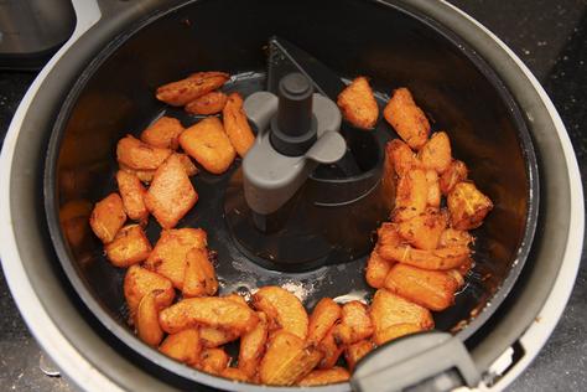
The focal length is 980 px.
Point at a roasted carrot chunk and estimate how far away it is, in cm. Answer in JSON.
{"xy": [170, 194], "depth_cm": 52.4}
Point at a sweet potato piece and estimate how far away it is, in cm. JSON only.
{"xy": [207, 315], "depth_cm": 48.0}
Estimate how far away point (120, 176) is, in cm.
53.0
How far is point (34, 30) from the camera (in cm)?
60.6
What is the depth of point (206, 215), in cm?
53.8
